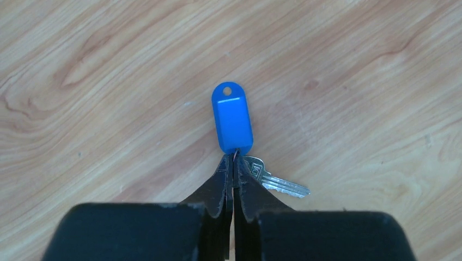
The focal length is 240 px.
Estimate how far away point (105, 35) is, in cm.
15.8
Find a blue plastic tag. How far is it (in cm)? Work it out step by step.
Location: (235, 134)
Edges: (225, 82), (237, 148)
Size in the image = sqrt((237 - 225)^2 + (148 - 82)^2) = 67 px
True size ≈ 4.3 cm
Distance = focal length * true size / size in the image = 240 * 4.3 / 67 = 15.4 cm
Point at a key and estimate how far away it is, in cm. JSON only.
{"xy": [272, 182], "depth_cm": 15.4}
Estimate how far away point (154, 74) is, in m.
0.157
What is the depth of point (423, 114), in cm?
14.9
